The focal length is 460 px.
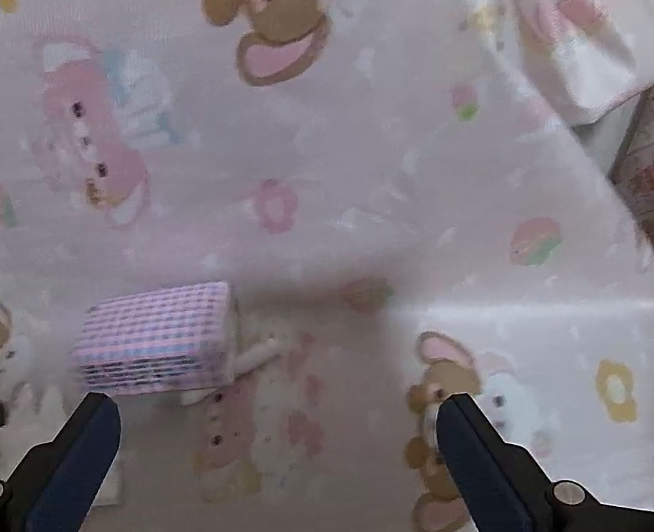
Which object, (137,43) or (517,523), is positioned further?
(137,43)

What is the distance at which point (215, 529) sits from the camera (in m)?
0.156

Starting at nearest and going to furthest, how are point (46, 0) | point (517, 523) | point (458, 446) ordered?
point (517, 523)
point (458, 446)
point (46, 0)

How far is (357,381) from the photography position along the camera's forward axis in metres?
0.204

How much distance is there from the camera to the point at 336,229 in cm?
19.4

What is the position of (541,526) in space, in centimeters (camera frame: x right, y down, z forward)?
(4.0, 4.6, 6.5)

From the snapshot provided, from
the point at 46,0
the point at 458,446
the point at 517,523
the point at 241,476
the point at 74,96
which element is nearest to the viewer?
the point at 517,523

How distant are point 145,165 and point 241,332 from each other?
96 mm

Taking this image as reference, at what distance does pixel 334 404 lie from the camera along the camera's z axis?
0.196 meters

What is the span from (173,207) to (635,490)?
0.248 m

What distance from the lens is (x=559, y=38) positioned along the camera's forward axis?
198mm

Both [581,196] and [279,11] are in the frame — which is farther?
[581,196]

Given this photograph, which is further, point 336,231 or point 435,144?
point 336,231

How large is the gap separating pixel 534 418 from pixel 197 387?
0.497 ft

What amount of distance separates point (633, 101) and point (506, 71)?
0.933ft

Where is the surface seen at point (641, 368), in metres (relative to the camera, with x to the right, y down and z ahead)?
(0.169, 0.052, 0.194)

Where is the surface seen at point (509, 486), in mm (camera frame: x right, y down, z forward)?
(37, 42, 76)

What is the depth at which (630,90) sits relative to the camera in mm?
201

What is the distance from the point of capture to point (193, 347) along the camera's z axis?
0.573ft

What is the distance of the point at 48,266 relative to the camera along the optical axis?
0.216m

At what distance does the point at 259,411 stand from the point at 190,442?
0.035 meters

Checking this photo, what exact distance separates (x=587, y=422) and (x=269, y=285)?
0.169 metres

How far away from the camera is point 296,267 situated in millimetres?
211
